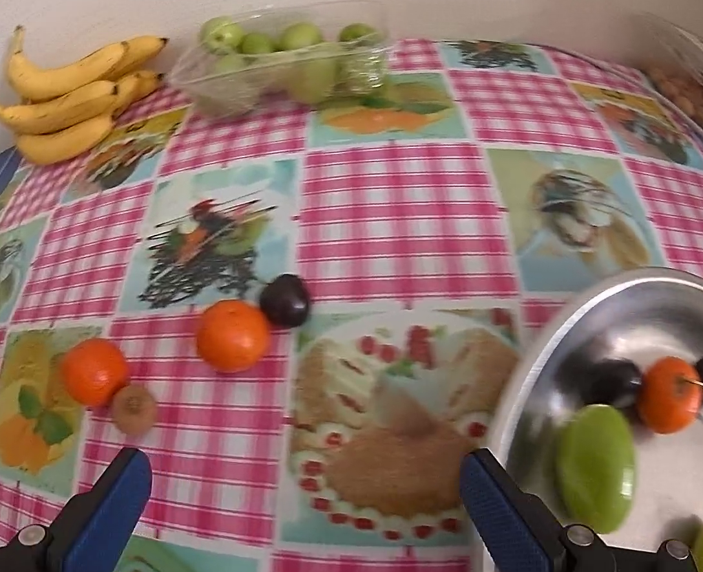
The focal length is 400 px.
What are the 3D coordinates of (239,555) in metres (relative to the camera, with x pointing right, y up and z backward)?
(-0.048, -0.120, -0.142)

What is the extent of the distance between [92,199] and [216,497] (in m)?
0.274

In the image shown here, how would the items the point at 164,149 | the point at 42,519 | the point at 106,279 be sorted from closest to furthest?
1. the point at 42,519
2. the point at 106,279
3. the point at 164,149

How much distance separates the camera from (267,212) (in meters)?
0.245

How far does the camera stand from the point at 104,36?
1.076ft

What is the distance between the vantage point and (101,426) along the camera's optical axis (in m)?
0.181

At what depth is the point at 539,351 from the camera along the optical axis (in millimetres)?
147

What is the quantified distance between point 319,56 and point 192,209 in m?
0.145

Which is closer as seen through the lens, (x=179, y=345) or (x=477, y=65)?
(x=179, y=345)

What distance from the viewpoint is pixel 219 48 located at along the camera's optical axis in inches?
12.03

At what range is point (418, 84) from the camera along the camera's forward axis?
1.023 feet

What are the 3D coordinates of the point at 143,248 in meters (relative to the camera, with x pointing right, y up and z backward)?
(-0.142, 0.030, -0.246)

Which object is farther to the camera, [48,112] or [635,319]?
[48,112]

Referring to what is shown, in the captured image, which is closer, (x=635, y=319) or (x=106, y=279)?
(x=635, y=319)

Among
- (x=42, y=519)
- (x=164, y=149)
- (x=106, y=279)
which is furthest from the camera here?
(x=164, y=149)

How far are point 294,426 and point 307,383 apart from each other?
0.022m

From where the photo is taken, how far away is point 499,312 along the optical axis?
0.192m

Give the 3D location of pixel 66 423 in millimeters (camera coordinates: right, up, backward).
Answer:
(-172, -79, -184)

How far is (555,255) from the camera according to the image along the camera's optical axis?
207 mm

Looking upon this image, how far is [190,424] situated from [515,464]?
15.5 centimetres

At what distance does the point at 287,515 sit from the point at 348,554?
0.107 ft

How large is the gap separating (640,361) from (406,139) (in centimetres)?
20.3

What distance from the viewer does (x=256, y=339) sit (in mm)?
176
